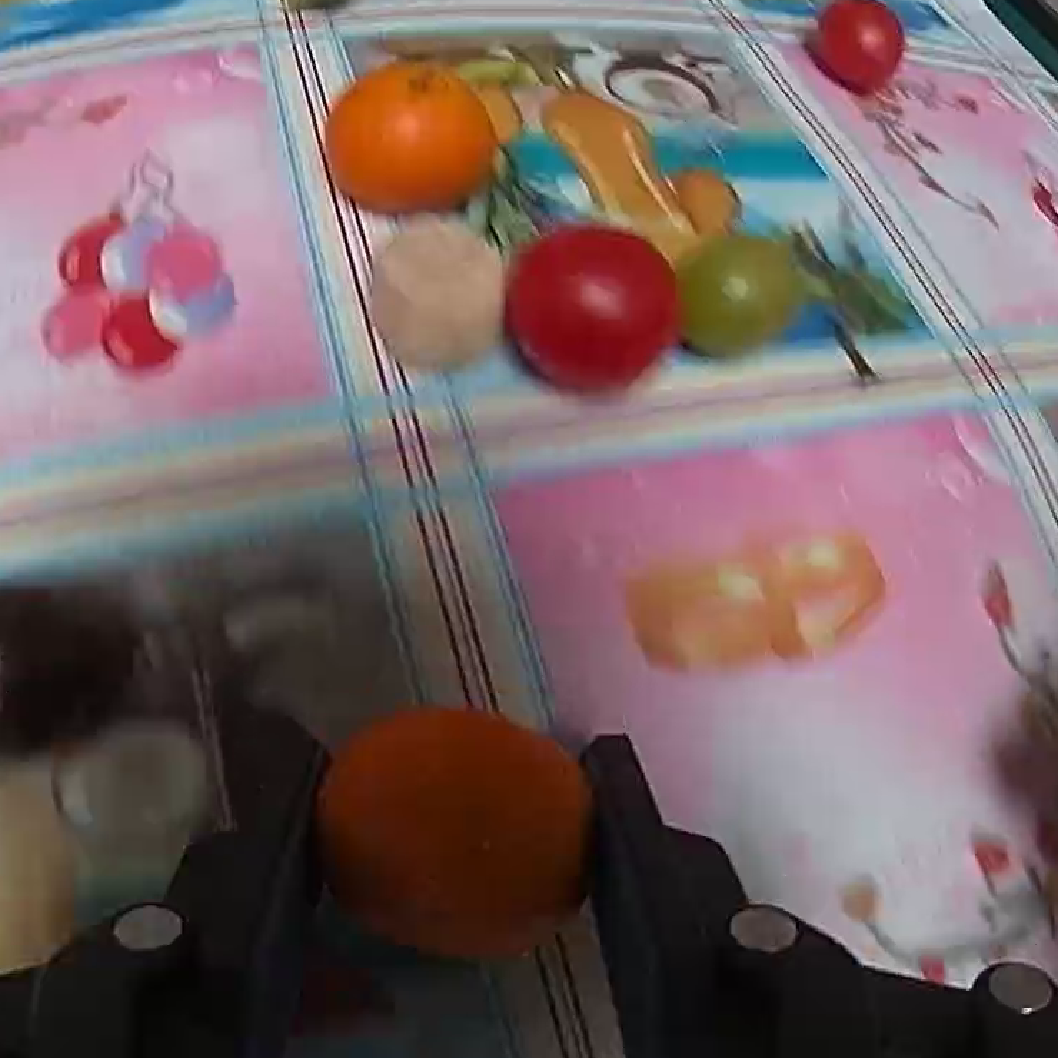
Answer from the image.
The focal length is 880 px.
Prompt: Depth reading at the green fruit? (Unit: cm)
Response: 15.5

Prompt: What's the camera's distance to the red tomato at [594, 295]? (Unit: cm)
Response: 14.1

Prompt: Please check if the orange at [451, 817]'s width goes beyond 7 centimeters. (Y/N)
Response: N

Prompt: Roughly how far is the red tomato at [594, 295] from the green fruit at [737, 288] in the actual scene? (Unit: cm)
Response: 3.3

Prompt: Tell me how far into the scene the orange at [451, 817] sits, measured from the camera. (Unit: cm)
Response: 9.2

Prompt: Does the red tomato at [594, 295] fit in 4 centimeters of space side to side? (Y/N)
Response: Y

